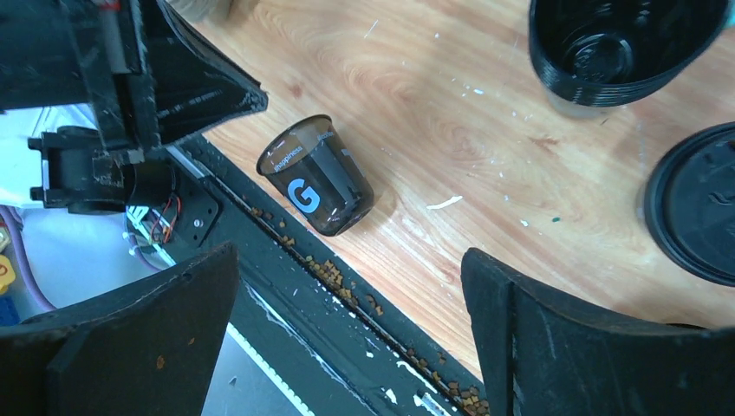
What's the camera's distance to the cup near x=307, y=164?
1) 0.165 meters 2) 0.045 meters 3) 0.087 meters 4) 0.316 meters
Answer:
4
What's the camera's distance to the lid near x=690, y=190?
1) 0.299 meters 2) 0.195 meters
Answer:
2
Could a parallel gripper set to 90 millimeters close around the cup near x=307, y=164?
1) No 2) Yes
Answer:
2
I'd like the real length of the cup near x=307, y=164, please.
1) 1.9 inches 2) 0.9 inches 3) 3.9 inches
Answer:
3
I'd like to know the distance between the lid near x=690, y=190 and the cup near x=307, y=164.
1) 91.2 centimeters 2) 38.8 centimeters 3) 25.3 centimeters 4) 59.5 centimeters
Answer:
3
